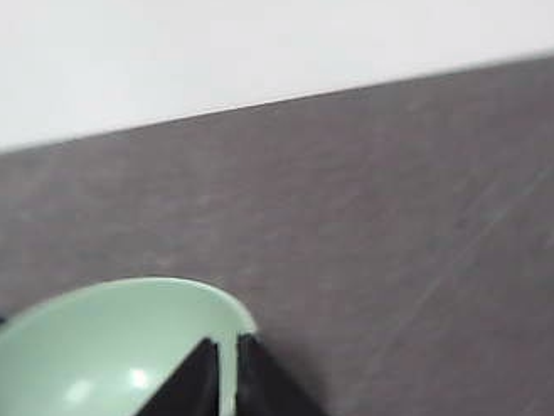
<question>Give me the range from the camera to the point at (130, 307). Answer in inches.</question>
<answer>Roughly 14.7 inches.</answer>
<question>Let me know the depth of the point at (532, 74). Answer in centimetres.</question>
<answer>That's 67.6 centimetres.</answer>
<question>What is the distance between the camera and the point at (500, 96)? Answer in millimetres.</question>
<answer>Approximately 644 millimetres.</answer>
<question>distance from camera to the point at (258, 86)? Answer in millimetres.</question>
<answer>738 millimetres from the camera.</answer>
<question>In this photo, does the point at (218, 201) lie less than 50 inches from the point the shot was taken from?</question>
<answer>Yes.</answer>
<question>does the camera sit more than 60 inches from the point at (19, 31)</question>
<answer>No.</answer>
